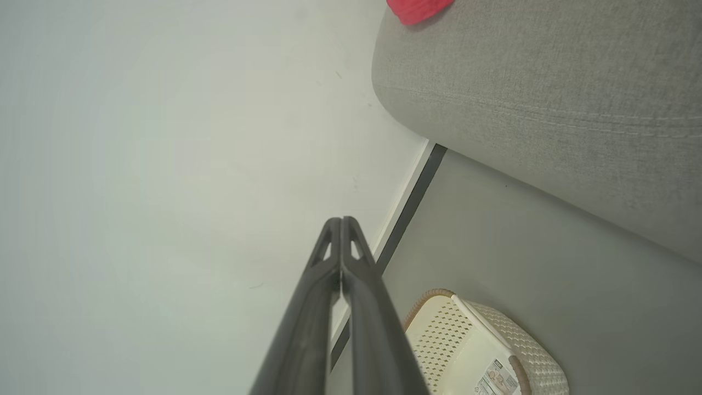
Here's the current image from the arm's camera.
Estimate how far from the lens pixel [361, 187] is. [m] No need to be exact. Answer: Approx. 0.68 m
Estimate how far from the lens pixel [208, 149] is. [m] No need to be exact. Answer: Approx. 0.55 m
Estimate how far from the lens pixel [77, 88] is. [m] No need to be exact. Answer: Approx. 0.44 m
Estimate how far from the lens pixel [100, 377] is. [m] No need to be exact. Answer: Approx. 0.70 m
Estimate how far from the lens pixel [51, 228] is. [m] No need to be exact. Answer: Approx. 0.52 m
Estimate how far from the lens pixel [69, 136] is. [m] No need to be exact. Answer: Approx. 0.47 m
